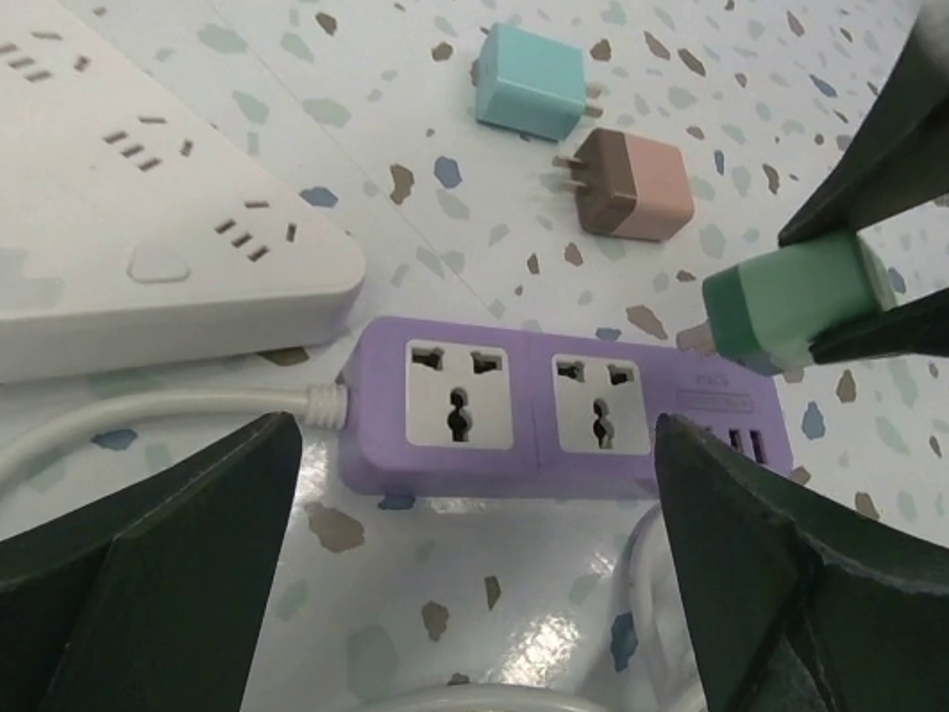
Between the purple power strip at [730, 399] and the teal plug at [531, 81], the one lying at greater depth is the teal plug.
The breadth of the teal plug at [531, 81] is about 2.0 inches.
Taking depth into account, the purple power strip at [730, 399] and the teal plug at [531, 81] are 6.0 inches apart.
